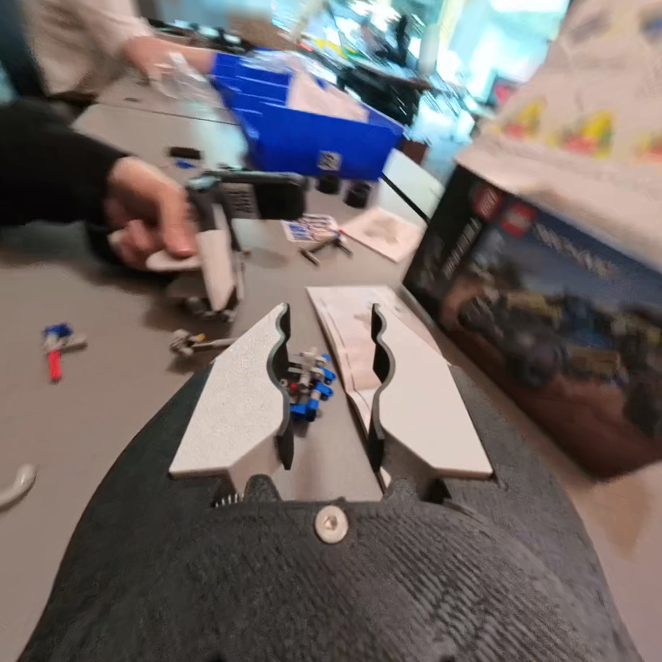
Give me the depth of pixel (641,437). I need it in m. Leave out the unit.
0.190
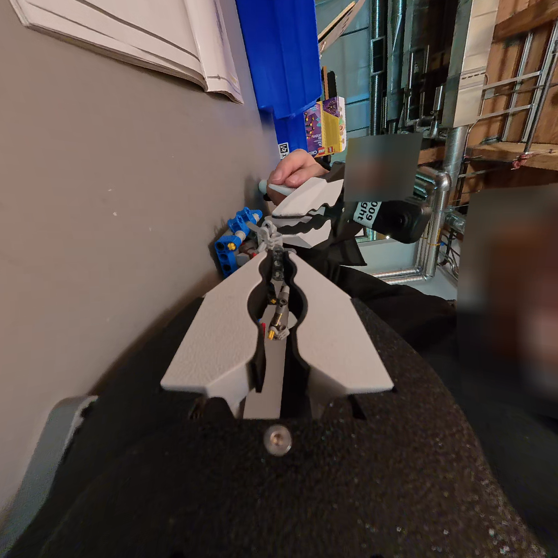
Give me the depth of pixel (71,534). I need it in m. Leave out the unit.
0.038
